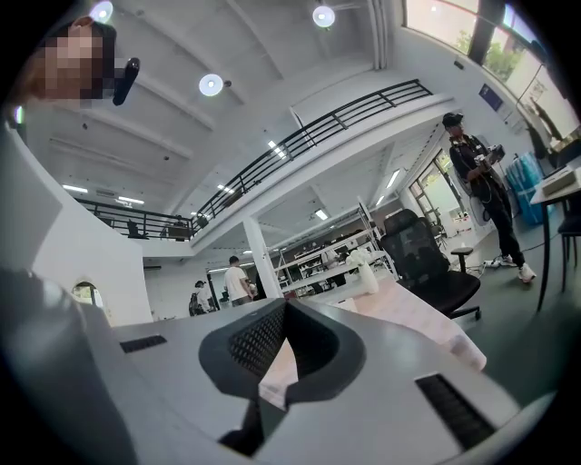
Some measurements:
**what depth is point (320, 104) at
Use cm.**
263.0 cm

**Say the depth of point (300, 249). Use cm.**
702.7 cm

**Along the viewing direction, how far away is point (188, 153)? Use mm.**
4101 mm

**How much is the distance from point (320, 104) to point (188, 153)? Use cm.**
482.5 cm

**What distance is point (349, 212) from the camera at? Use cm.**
209.9 cm

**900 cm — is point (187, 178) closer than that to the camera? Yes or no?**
yes

